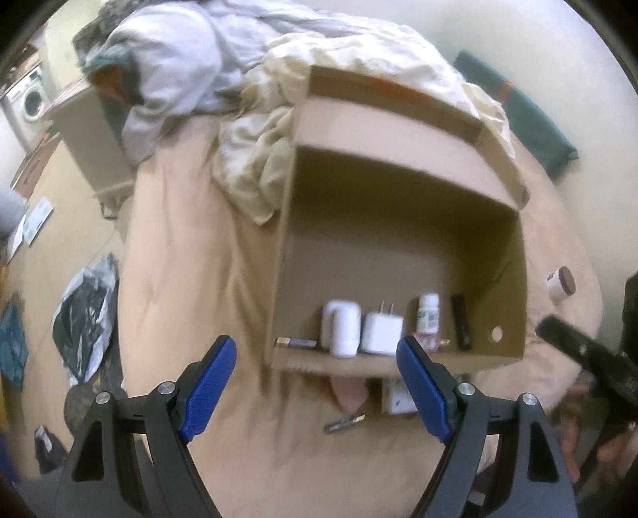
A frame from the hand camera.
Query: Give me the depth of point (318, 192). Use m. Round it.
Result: roughly 0.27 metres
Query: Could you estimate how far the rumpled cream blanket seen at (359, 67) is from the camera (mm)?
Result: roughly 276 millimetres
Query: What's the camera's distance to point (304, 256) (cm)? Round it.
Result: roughly 28 centimetres
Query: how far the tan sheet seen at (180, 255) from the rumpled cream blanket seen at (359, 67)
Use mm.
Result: roughly 371 millimetres
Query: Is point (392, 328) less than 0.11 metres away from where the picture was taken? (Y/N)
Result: N
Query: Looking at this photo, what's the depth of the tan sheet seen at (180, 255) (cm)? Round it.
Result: roughly 27 centimetres
